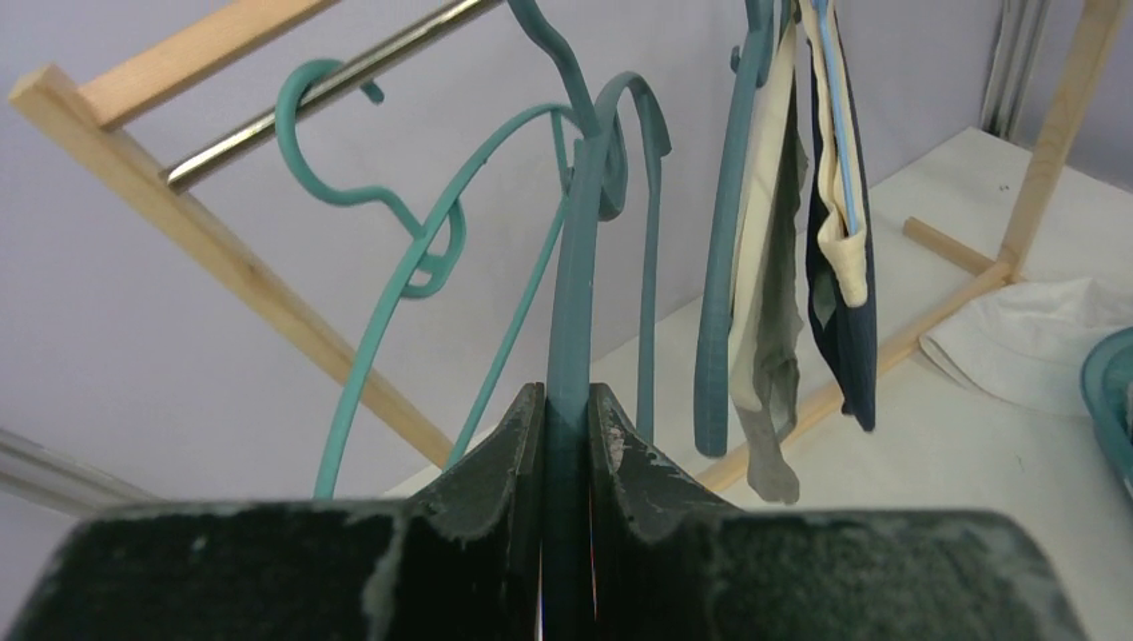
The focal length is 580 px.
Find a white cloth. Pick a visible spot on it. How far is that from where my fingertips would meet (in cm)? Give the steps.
Where the fingertips would meet: pixel (568, 395), depth ≈ 14.9 cm
White cloth: pixel (1013, 343), depth ≈ 60.7 cm
Forward = object depth - fingertip depth = 60.7 - 14.9 = 45.8 cm
Right of the fingertips ≈ 46.7 cm
Down from the fingertips ≈ 0.4 cm
Total distance = sqrt(forward^2 + right^2 + down^2) = sqrt(45.8^2 + 46.7^2 + 0.4^2) = 65.4 cm
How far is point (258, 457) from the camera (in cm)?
65.8
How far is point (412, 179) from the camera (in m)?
0.542
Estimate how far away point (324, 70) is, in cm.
22.7
